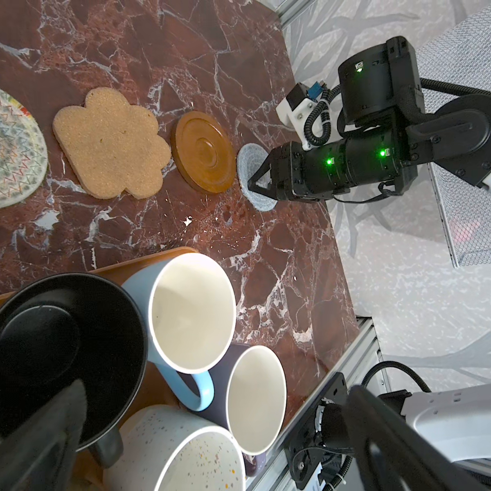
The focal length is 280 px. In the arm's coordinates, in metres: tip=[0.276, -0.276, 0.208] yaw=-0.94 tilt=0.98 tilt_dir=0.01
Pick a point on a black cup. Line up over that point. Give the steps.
Black cup: at (66, 331)
Spot straight below the gripper: (62, 361)
Offset right in the image ≈ -0.001 m
Offset up in the image ≈ 0.023 m
Image right, in the arm's axes = (cos(yaw), sin(yaw)) = (cos(-0.94), sin(-0.94)) = (0.590, -0.808)
Image up, in the arm's axes = (-sin(yaw), cos(yaw)) = (0.808, 0.590)
Move = offset right × image right + offset up × image up = -0.001 × (0.590, -0.808) + 0.023 × (0.808, 0.590) = (0.018, 0.014) m
New position = tip + move = (0.276, -0.276) + (0.018, 0.014) = (0.294, -0.262) m
Length of the move = √(0.018² + 0.014²) = 0.023 m
Already lined up (within 0.02 m)? 0.023 ≥ 0.02, so no
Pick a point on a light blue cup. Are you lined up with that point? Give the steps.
Light blue cup: at (181, 290)
Spot straight below the gripper: (62, 361)
Offset right in the image ≈ 0.081 m
Offset up in the image ≈ 0.056 m
Image right, in the arm's axes = (cos(yaw), sin(yaw)) = (cos(-0.94), sin(-0.94)) = (0.590, -0.808)
Image up, in the arm's axes = (-sin(yaw), cos(yaw)) = (0.808, 0.590)
Move = offset right × image right + offset up × image up = 0.081 × (0.590, -0.808) + 0.056 × (0.808, 0.590) = (0.093, -0.032) m
New position = tip + move = (0.276, -0.276) + (0.093, -0.032) = (0.369, -0.308) m
Length of the move = √(0.093² + (-0.032)²) = 0.098 m
Lined up (within 0.02 m)? 0.098 ≥ 0.02, so no
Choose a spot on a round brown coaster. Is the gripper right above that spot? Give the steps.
Round brown coaster: at (203, 150)
Spot straight below the gripper: (62, 361)
Offset right in the image ≈ 0.143 m
Offset up in the image ≈ 0.246 m
Image right, in the arm's axes = (cos(yaw), sin(yaw)) = (cos(-0.94), sin(-0.94)) = (0.590, -0.808)
Image up, in the arm's axes = (-sin(yaw), cos(yaw)) = (0.808, 0.590)
Move = offset right × image right + offset up × image up = 0.143 × (0.590, -0.808) + 0.246 × (0.808, 0.590) = (0.283, 0.030) m
New position = tip + move = (0.276, -0.276) + (0.283, 0.030) = (0.559, -0.246) m
Length of the move = √(0.283² + 0.030²) = 0.285 m
Lined up (within 0.02 m)? 0.285 ≥ 0.02, so no
